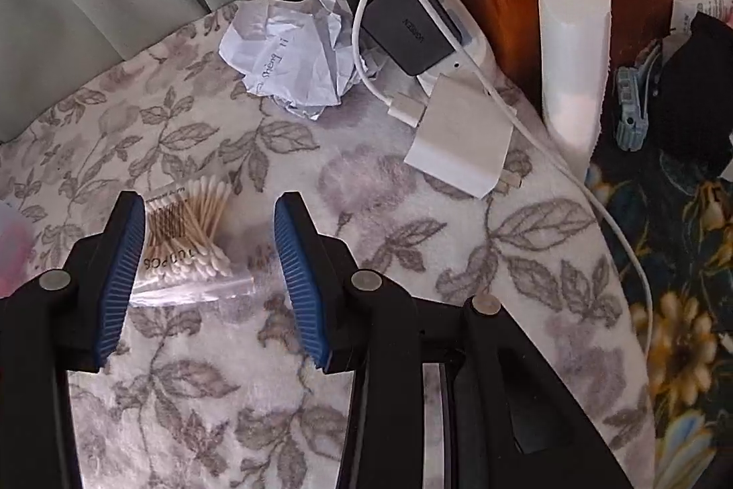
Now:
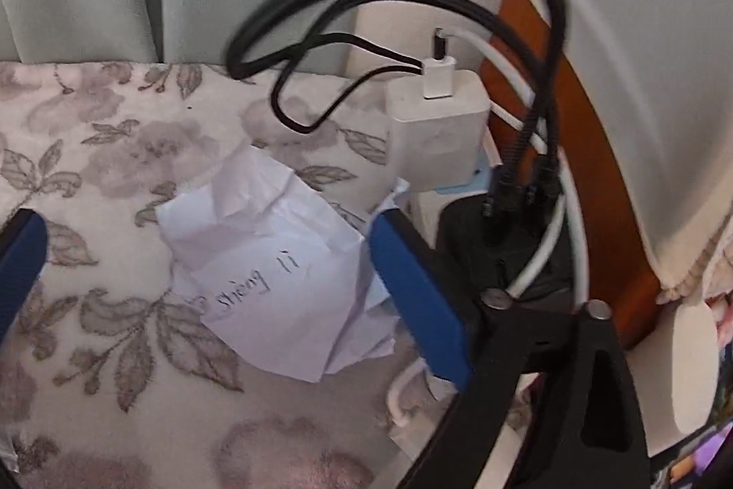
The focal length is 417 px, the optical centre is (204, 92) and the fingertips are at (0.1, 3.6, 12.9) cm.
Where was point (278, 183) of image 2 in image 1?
[265, 12]
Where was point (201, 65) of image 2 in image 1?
[234, 1]
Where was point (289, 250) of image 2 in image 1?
[283, 37]
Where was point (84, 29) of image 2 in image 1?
[154, 16]
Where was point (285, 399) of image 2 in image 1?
[343, 138]
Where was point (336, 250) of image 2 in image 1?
[301, 25]
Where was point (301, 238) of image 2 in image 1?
[285, 29]
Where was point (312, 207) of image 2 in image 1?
[284, 14]
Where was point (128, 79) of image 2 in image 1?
[195, 32]
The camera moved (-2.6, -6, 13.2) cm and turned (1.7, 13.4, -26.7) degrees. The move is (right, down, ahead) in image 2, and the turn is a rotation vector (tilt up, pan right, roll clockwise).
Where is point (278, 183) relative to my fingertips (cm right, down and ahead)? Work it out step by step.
Match in image 1: (265, 12)
Lens distortion: small
With the camera's turn undone = (265, 12) rotated by (-1.7, -13.4, 26.7) degrees = (196, 39)
Shift in y = 39 - 183 = -144 px
Pixels from centre = 39 - 92 = -53 px
Depth = (focal length * move down - pixels from centre * move ahead) / shift = (417 * (-6) - (-53) * 13.2) / (-144) = (-2502 - (-699.6)) / (-144) = -1802.4 / (-144) = 12.5 cm
Right of the camera = (x - centre x) * depth / focal length = (278 - 204) * 12.5 / 417 = 2.2 cm
Down from the camera = (y - centre y) * depth / focal length = (183 - 92) * 12.5 / 417 = 2.7 cm
From the fingertips = (right, down, depth) - fingertips = (2.2, 2.7, 12.5) - (0.1, 3.6, 12.9) = (2.1, -0.9, -0.4) cm
Would the fingertips close on that exact spot? maybe
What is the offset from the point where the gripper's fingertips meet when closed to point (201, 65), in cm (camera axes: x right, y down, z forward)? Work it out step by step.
Match in image 1: (234, 1)
Lens distortion: small
With the camera's turn undone = (234, 1) rotated by (-1.7, -13.4, 26.7) degrees = (174, 14)
Shift in y = 14 - 65 = -51 px
Pixels from centre = 14 - 92 = -78 px
Depth = (focal length * move down - pixels from centre * move ahead) / shift = (417 * (-6) - (-78) * 13.2) / (-51) = (-2502 - (-1029.6)) / (-51) = -1472.4 / (-51) = 28.9 cm
Right of the camera = (x - centre x) * depth / focal length = (201 - 204) * 28.9 / 417 = -0.2 cm
Down from the camera = (y - centre y) * depth / focal length = (65 - 92) * 28.9 / 417 = -1.9 cm
From the fingertips = (right, down, depth) - fingertips = (-0.2, -1.9, 28.9) - (0.1, 3.6, 12.9) = (-0.3, -5.5, 16.0) cm
Would the fingertips close on that exact spot? no
